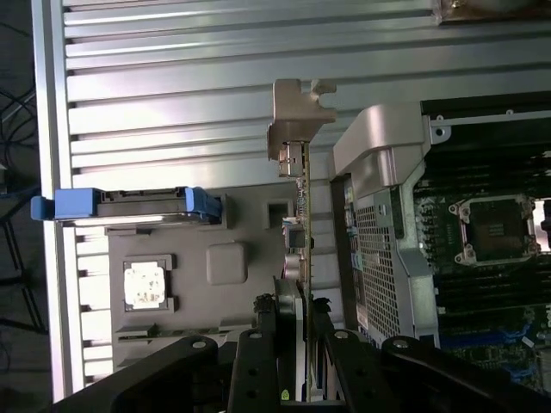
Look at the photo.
The image puts the spot at (87, 189) at a depth of 0.236 m.
Seen from the camera, the spot at (440, 360) lies at a depth of 0.093 m.
Between the spot at (97, 261) and the spot at (30, 363), the one that lies farther from the camera is the spot at (30, 363).
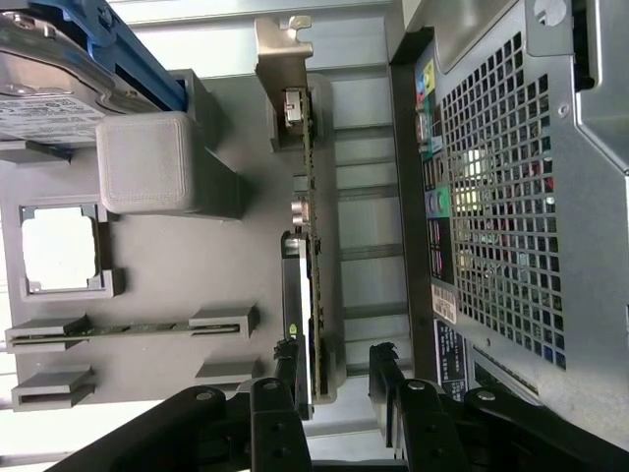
The image puts the spot at (148, 97) at a depth of 0.173 m.
Seen from the camera, the spot at (225, 17) lies at a depth of 0.252 m.
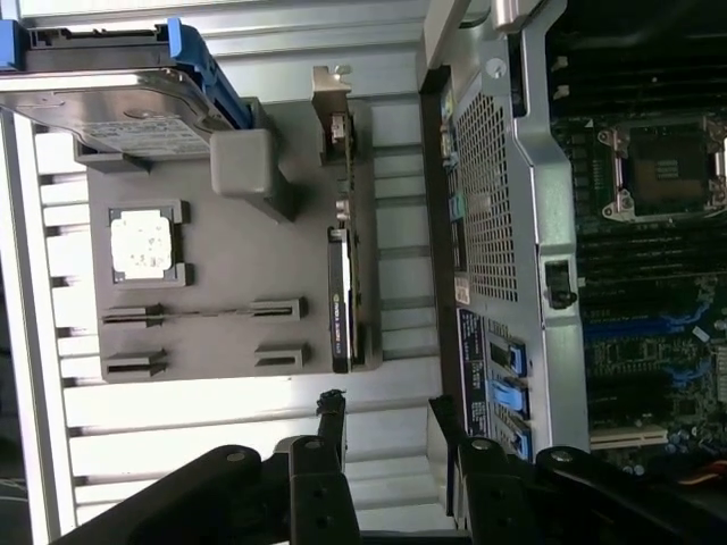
The image puts the spot at (624, 479) at a depth of 0.092 m.
Seen from the camera, the spot at (372, 90) lies at a depth of 0.345 m.
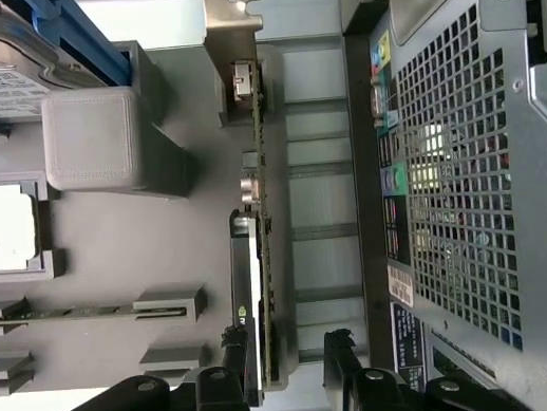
The image puts the spot at (476, 137) at a depth of 0.141 m.
Seen from the camera, the spot at (227, 209) lies at a depth of 0.258 m.
